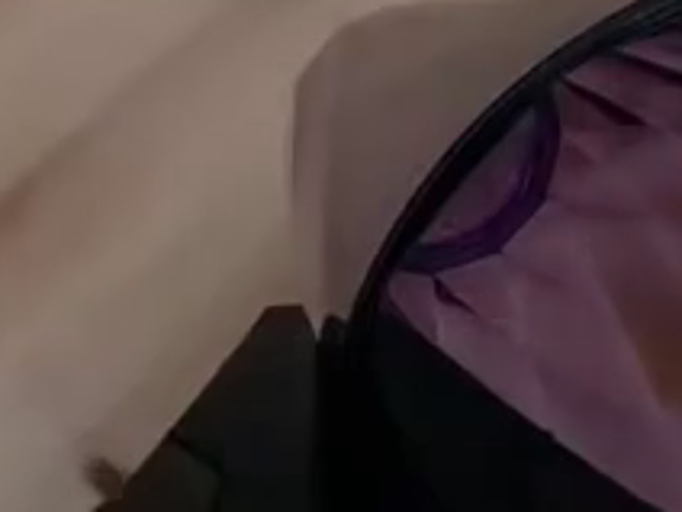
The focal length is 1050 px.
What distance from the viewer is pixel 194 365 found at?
46.3 cm

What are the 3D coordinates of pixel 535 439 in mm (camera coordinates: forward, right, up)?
(77, 13, -13)

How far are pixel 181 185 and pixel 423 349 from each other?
375mm

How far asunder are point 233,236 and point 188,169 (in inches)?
1.45

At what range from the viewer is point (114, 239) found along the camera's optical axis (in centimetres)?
44.5

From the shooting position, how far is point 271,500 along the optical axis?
67mm

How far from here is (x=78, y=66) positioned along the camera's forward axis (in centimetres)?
43.6

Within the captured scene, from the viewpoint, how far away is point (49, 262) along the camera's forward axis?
17.07 inches

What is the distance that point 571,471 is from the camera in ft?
0.24

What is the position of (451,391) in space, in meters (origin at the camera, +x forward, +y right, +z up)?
(0.085, 0.008, -0.011)

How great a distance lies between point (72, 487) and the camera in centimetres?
44.1

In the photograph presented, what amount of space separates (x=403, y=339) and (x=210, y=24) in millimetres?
389

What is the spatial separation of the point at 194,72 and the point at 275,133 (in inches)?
1.84

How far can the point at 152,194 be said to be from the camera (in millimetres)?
452

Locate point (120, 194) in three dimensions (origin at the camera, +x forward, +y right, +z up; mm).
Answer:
(446, -97, 27)

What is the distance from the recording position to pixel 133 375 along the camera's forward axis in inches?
17.75
